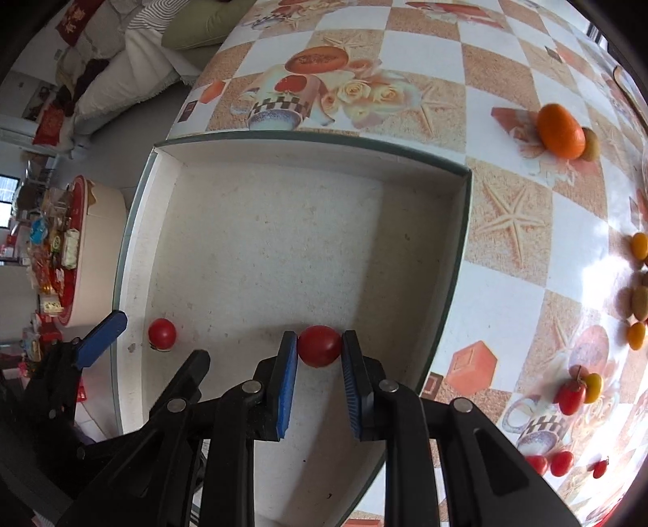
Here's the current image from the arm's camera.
I want to know how far the spot at (467,285) is from the camera. (Unit: mm)
115

Could you tell me how far apart the spot at (136,289) and the spot at (359,384) really are in mm?
182

Please estimate how far the spot at (486,104) lies from the spot at (467,285). (Unit: mm)
125

The spot at (136,289) — depth in mm?
161

